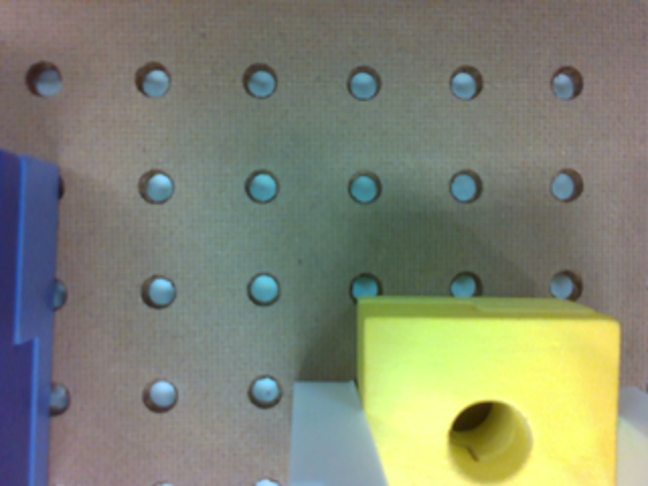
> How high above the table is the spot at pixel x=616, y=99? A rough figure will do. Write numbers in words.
Zero centimetres.
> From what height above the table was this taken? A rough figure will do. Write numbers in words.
Fifteen centimetres.
